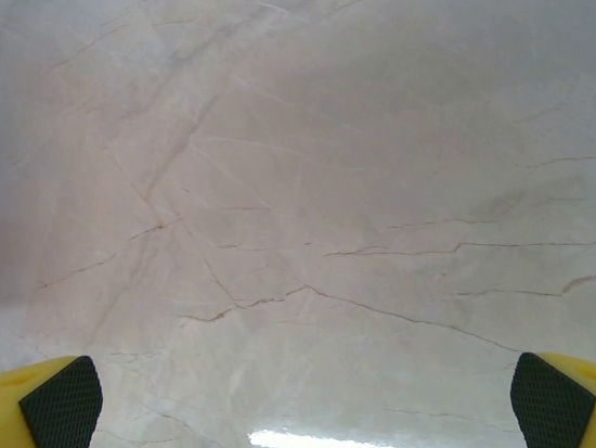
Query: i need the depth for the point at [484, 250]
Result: The point at [484, 250] appears at a camera distance of 0.145 m.
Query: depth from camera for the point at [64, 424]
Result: The range from the camera to the point at [64, 424] is 0.082 m.
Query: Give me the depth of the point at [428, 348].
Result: The distance between the camera and the point at [428, 348] comes out to 0.153 m.
